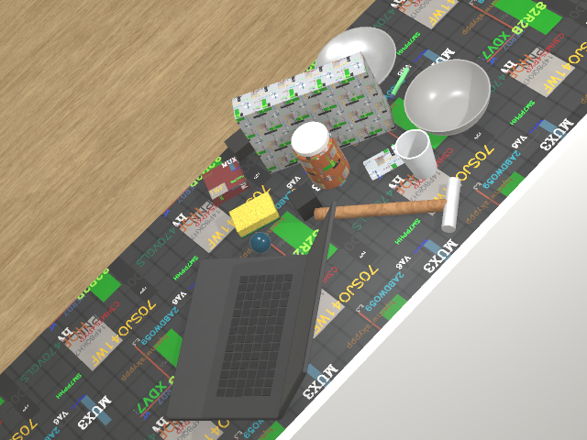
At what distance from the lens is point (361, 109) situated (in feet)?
10.607

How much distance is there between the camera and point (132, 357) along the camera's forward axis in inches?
126.92

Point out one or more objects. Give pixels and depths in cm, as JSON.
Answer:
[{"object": "hammer", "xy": [405, 207], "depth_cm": 315.3}, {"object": "box", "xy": [314, 99], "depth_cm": 318.8}]

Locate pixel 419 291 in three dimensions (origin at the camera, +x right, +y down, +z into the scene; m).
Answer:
(0.216, 0.123, 2.792)

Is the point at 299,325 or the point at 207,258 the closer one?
the point at 299,325

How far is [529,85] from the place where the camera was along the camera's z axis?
3.236 meters

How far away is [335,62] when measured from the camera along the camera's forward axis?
10.453ft

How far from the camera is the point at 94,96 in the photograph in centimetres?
456.1

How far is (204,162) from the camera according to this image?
14.053 ft

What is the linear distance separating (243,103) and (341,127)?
8.16 inches

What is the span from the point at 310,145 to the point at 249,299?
1.059ft

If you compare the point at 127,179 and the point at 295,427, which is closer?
the point at 295,427

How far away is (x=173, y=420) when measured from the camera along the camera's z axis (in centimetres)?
310.4

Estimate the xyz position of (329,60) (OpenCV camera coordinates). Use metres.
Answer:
(0.076, -0.335, 3.436)

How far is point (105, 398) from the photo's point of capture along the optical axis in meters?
3.194

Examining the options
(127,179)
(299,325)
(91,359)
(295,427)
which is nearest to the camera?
(295,427)

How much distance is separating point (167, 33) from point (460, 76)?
1508 millimetres

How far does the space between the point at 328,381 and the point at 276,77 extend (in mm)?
1493
